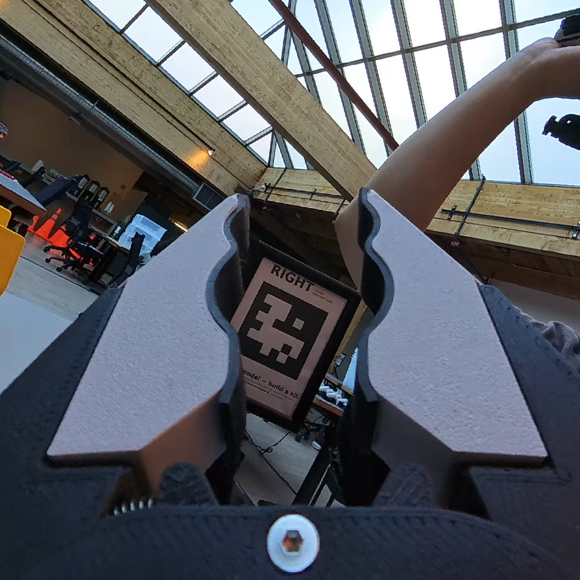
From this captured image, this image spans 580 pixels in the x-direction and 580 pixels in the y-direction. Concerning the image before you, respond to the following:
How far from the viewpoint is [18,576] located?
0.187 ft

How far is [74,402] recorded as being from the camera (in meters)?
0.075

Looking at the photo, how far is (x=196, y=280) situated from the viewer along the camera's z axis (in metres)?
0.097

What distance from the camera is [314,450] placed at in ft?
14.727

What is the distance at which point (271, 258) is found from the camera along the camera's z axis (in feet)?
2.981

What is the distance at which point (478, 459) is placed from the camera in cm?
6.5

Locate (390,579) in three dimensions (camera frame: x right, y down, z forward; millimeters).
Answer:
(11, 30, 51)

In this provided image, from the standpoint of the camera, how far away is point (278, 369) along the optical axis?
923 millimetres

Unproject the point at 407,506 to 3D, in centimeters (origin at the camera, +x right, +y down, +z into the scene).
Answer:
(1.5, 2.7, 6.0)

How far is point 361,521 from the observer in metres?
0.056

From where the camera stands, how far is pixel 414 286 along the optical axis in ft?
0.304
